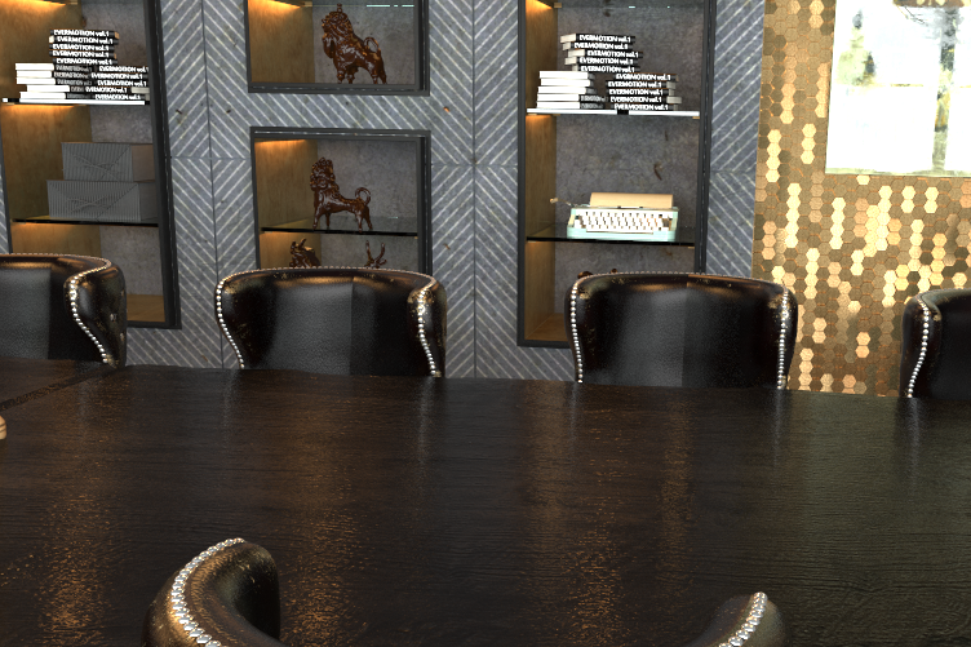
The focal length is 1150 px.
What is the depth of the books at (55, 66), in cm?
481.1
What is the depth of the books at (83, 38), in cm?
478.8
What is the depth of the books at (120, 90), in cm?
480.0
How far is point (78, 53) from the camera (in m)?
4.769
